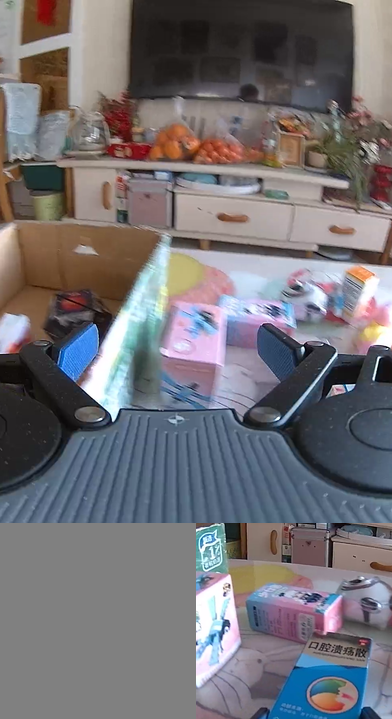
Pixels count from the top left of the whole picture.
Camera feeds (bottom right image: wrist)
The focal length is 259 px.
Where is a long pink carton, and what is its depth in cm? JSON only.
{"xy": [293, 614], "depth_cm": 22.5}
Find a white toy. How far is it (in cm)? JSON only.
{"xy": [370, 606], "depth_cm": 23.5}
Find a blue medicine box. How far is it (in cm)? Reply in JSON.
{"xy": [322, 697], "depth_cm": 13.0}
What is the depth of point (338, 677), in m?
0.141
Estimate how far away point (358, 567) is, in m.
1.203
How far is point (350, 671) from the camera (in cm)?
14.5
